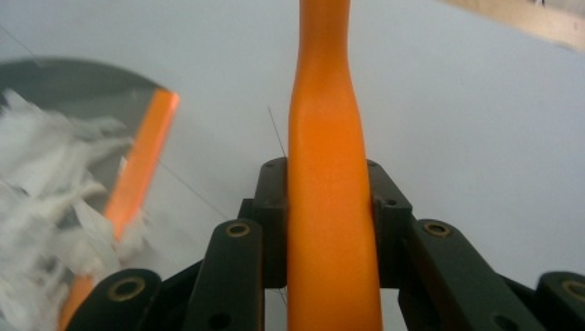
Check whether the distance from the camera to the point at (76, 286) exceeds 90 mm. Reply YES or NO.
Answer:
YES
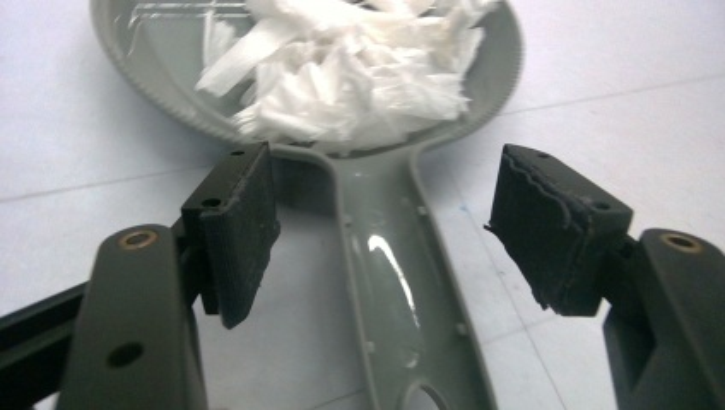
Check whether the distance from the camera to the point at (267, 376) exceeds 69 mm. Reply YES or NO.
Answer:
YES
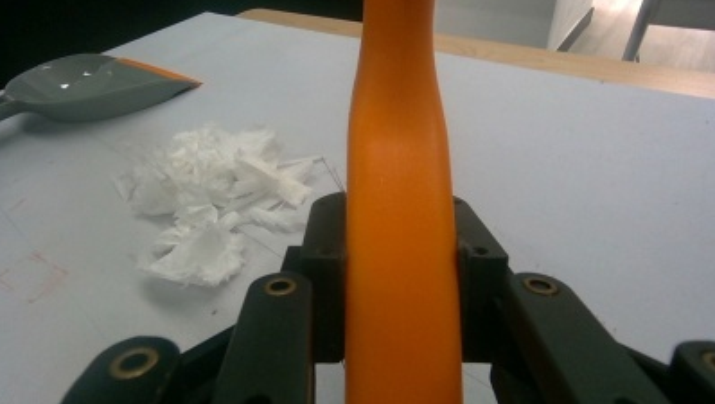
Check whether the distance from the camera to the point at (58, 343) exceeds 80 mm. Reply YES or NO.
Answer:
YES
